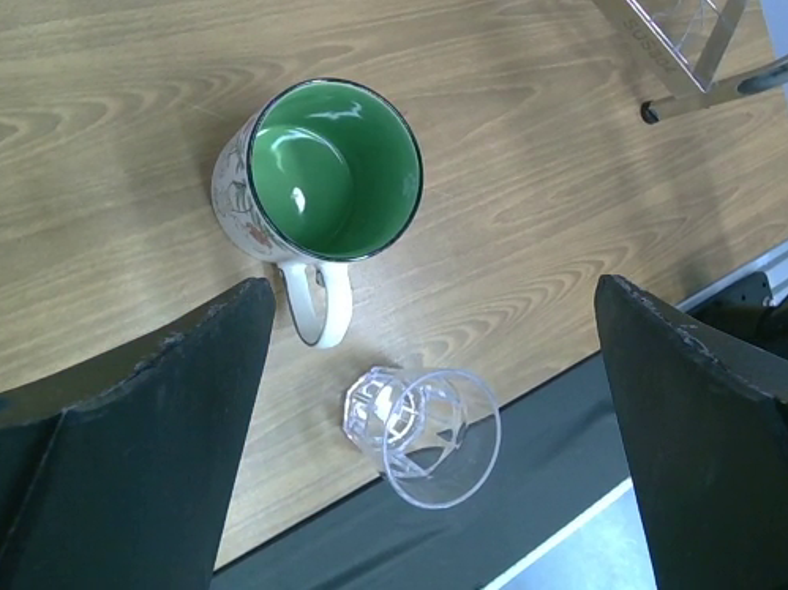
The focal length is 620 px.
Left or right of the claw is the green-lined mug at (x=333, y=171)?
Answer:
left
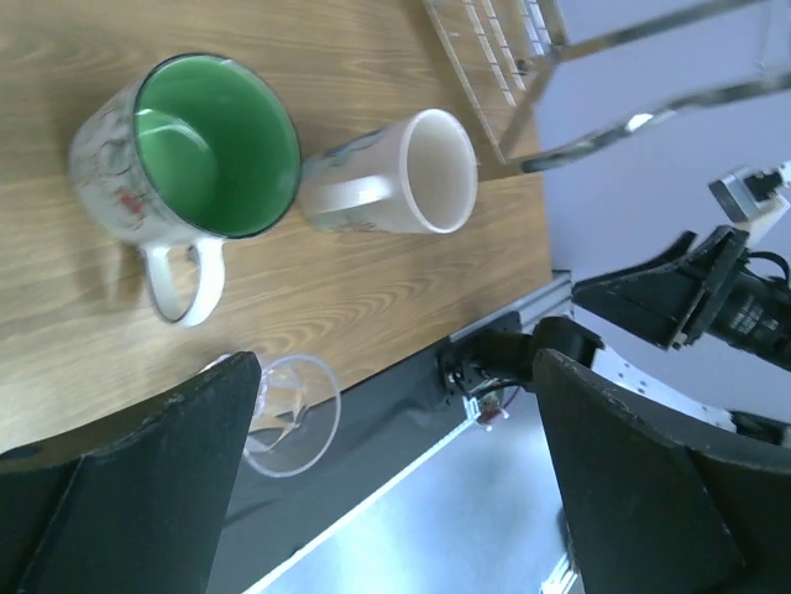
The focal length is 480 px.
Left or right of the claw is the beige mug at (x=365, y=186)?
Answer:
left
